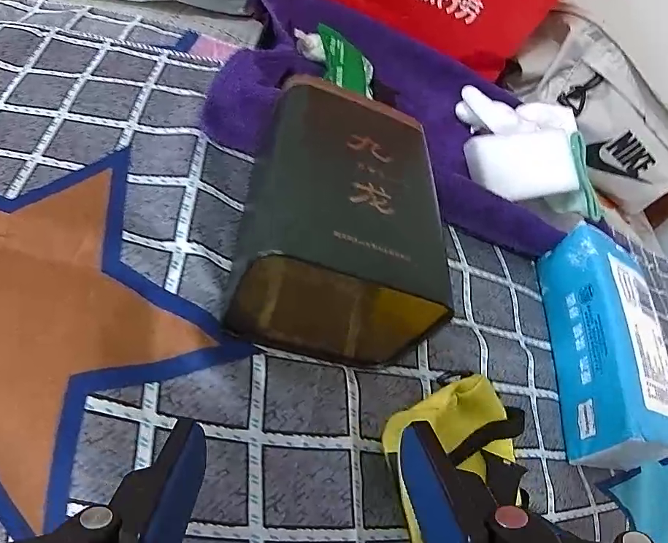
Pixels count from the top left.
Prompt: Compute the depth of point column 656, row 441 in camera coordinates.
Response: Point column 656, row 441 sits about 20.2 cm away.

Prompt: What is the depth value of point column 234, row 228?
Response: Point column 234, row 228 sits about 21.4 cm away.

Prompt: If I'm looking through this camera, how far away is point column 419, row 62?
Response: Looks like 39.6 cm.

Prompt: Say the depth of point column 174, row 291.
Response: 18.2 cm or so.

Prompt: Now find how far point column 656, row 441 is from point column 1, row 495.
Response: They're about 32.2 cm apart.

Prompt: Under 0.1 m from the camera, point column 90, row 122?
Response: nope

